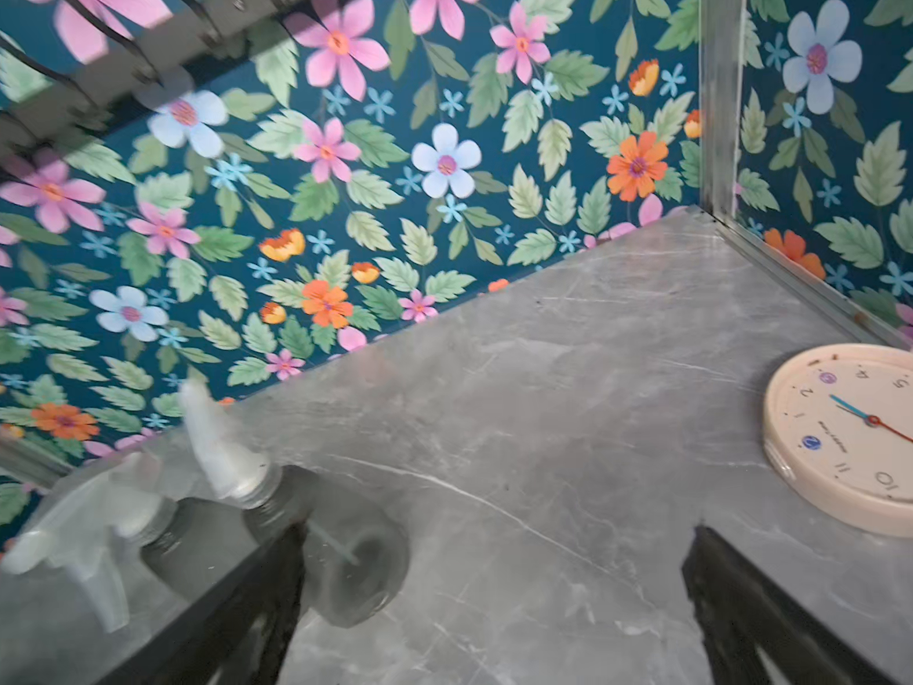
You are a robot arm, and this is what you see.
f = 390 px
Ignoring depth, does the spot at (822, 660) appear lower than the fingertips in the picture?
yes
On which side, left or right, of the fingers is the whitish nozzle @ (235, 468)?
left
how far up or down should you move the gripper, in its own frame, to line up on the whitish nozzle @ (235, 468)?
9.7 centimeters down
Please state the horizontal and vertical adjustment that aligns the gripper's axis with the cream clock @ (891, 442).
26.0 centimeters right, 8.5 centimeters down
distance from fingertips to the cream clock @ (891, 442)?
30.4 centimeters
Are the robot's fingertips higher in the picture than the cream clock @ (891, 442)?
no
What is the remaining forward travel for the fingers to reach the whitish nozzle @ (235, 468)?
12.0 centimeters
